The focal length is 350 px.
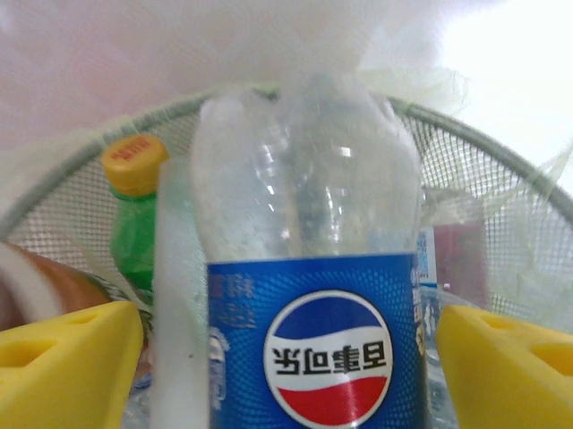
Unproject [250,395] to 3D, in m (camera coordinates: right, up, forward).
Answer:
(-0.007, -0.038, 0.072)

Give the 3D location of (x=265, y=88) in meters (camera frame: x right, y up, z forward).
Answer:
(-0.013, 0.079, 0.223)

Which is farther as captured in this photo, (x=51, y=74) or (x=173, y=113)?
(x=51, y=74)

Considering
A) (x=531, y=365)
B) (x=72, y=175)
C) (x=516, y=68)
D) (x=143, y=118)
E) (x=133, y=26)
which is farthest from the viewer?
(x=516, y=68)

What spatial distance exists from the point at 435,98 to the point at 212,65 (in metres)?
0.163

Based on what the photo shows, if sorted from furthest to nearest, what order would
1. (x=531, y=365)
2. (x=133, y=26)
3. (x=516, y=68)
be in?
1. (x=516, y=68)
2. (x=133, y=26)
3. (x=531, y=365)

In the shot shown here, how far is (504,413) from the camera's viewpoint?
6.7 centimetres

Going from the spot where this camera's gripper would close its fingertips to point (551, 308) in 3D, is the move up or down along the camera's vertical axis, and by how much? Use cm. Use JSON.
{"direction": "down", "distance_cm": 1.9}

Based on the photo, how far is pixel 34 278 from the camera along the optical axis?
12.8cm

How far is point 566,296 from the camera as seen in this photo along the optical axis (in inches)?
6.72

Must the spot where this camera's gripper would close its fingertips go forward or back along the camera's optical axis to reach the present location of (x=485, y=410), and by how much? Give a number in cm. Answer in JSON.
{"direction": "back", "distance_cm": 2.2}

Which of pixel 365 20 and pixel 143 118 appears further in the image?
pixel 365 20

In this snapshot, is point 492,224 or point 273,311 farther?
point 492,224

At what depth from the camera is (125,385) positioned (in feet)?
0.290

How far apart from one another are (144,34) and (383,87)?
16.7cm

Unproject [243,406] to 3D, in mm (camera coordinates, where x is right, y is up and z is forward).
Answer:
(-9, -40, 72)

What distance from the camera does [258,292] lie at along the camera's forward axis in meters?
0.075

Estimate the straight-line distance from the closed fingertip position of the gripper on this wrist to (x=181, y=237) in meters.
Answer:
0.070

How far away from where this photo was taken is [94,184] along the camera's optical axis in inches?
6.91

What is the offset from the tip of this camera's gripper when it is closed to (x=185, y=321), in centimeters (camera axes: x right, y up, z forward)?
(-3.8, -1.1, 3.6)

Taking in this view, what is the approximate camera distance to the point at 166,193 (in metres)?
0.156

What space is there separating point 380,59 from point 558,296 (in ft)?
0.674

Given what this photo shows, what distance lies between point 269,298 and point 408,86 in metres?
0.182

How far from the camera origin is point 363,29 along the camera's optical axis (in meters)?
0.260

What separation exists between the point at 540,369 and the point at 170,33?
269 millimetres

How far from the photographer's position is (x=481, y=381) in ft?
0.244
